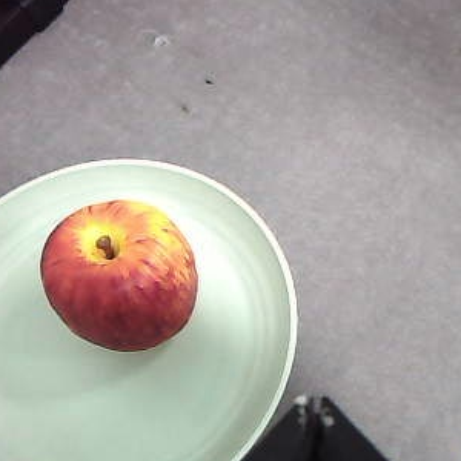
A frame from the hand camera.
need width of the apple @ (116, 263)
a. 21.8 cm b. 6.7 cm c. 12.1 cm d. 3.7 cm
b
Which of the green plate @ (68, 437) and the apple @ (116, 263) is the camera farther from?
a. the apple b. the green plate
b
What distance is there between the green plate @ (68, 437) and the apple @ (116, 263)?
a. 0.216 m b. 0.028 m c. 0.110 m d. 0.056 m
c
